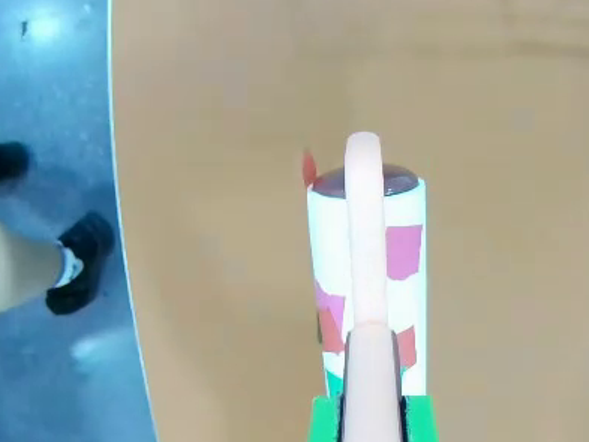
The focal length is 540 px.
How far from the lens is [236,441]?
49.0cm

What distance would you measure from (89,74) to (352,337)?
1.313 m

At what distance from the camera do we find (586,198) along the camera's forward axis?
0.469 meters

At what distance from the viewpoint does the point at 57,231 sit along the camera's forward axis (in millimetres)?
1316

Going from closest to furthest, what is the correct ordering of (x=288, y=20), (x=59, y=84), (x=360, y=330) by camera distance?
1. (x=360, y=330)
2. (x=288, y=20)
3. (x=59, y=84)

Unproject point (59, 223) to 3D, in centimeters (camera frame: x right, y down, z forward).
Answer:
(-60.6, -0.5, 131.4)

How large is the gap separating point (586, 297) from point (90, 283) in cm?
117.3

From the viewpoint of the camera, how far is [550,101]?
0.464 metres

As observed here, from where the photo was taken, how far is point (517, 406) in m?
0.483

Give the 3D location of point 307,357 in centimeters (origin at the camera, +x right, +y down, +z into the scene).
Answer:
(1.1, 12.3, 48.3)

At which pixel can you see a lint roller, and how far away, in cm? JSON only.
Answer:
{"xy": [367, 276], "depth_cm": 16.2}

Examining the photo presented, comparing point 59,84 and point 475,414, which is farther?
point 59,84

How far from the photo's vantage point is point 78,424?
1360 mm

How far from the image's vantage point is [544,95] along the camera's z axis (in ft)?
1.520

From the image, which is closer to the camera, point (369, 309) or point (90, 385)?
point (369, 309)

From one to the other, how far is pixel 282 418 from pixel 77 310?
1010 mm

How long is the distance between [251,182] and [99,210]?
94.8 cm

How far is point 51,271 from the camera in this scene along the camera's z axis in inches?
42.40
